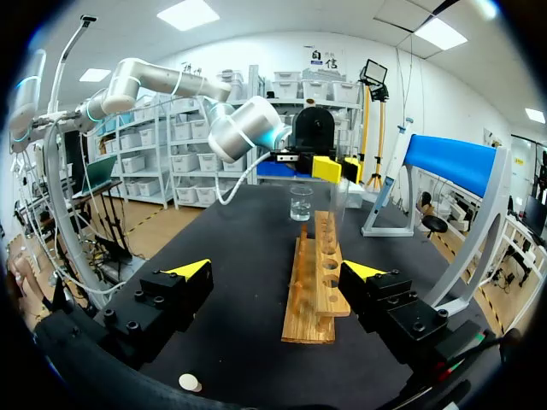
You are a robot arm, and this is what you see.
> Identify whichever of the spot at pixel column 302, row 192 and the spot at pixel column 391, row 159 lies farther from the camera.
(A) the spot at pixel column 302, row 192 (B) the spot at pixel column 391, row 159
(A)
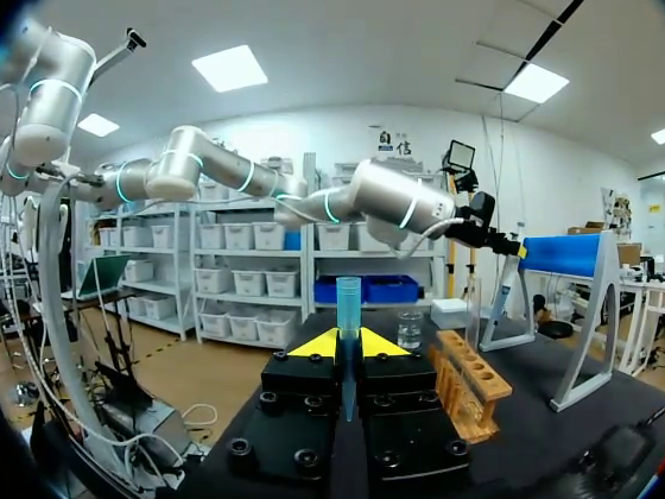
> Identify whichever of the spot at pixel column 208, row 383 and the tip box at pixel column 448, row 314 lies farther from the camera.
(A) the tip box at pixel column 448, row 314 (B) the spot at pixel column 208, row 383
(B)
